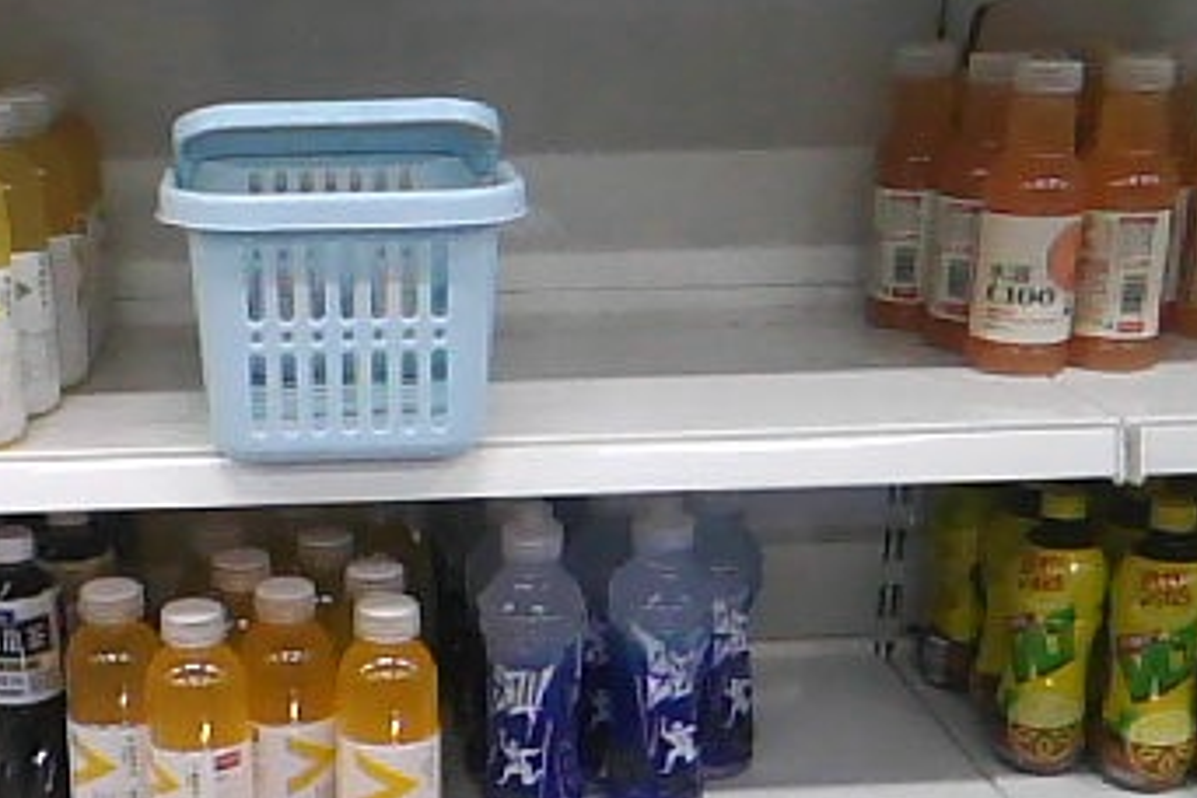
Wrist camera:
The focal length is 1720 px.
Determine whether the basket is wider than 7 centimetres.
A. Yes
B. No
A. Yes
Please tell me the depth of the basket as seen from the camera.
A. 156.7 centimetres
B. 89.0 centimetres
B. 89.0 centimetres
